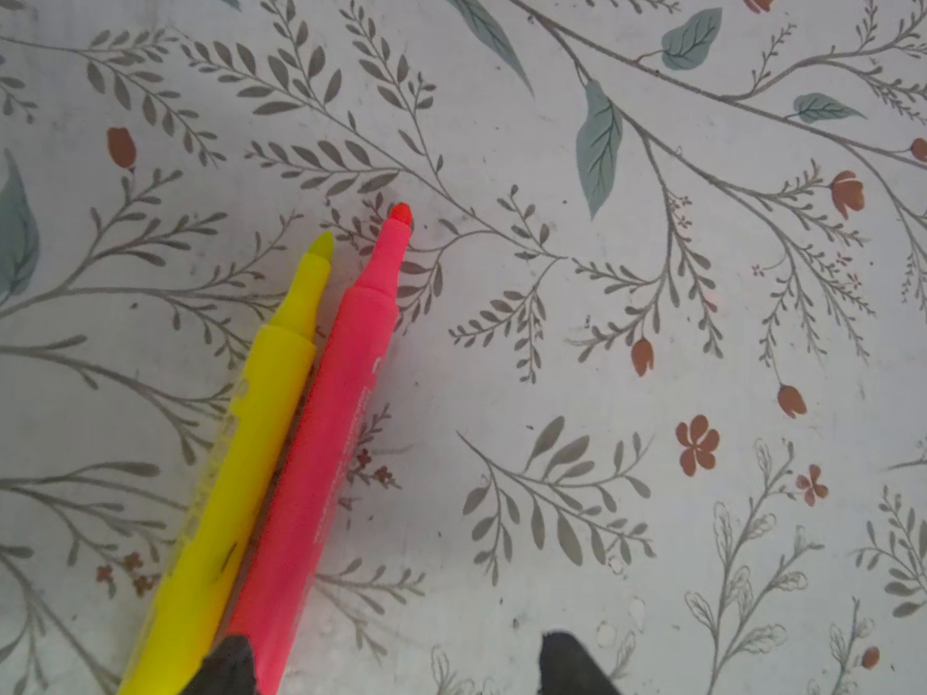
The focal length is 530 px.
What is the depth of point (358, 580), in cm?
13.9
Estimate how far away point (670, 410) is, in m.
0.164
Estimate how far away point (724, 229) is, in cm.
17.5
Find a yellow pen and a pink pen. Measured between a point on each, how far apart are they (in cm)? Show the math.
Yellow pen: pixel (191, 600), depth ≈ 11.8 cm
Pink pen: pixel (270, 604), depth ≈ 12.3 cm
Difference in the image plane ≈ 1.6 cm
Depth difference = 12.3 - 11.8 = 0.5 cm
Total distance = √(difference in the image plane² + depth difference²) = √(1.6² + 0.5²) = 1.7 cm
